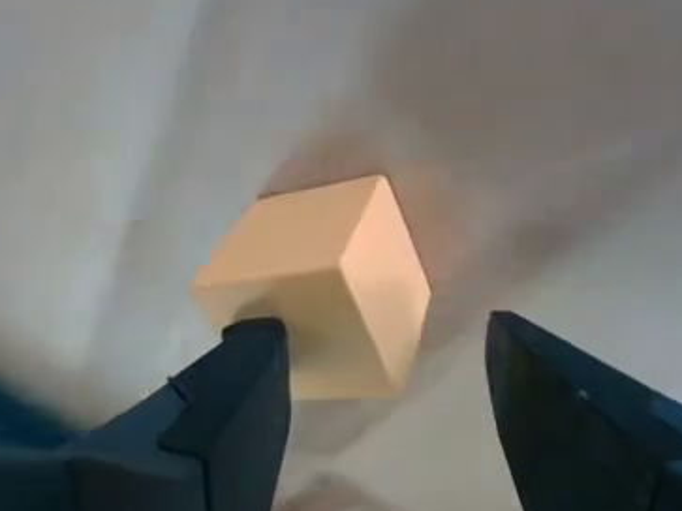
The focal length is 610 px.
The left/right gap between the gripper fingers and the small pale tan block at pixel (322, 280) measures 12 millimeters left.
